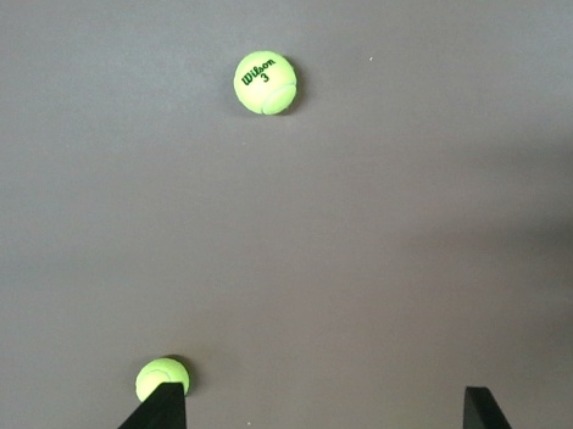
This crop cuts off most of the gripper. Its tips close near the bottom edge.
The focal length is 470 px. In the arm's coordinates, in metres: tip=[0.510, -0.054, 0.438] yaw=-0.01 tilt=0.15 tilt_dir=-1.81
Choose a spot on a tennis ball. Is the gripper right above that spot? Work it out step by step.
Tennis ball: at (266, 79)
Going straight down, the gripper lands at: (358, 203)
Error right in the image ≈ -0.093 m
Error up in the image ≈ 0.146 m
Image right, in the arm's axes = (cos(yaw), sin(yaw)) = (cos(-0.01), sin(-0.01)) = (1.000, -0.010)
Image up, in the arm's axes = (-sin(yaw), cos(yaw)) = (0.010, 1.000)
Move = error right × image right + error up × image up = -0.093 × (1.000, -0.010) + 0.146 × (0.010, 1.000) = (-0.092, 0.147) m
Goal = tip + move = (0.510, -0.054) + (-0.092, 0.147) = (0.418, 0.093) m
Distance to move = √((-0.092)² + 0.147²) = 0.173 m
Lined up (within 0.02 m)? 0.173 ≥ 0.02, so no
